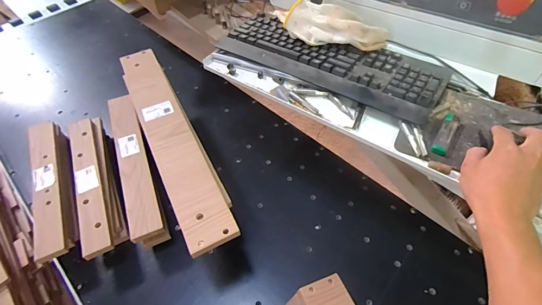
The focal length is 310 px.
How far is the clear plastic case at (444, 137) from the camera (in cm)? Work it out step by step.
Endpoints: (453, 114), (436, 154)
Physical span ≈ 7.0 cm
Span in pixels = √((453 − 436)² + (154 − 114)²) = 43 px
Distance from the camera = focal length × physical span ÷ span in pixels = 310 × 7.0 ÷ 43 = 50.5 cm
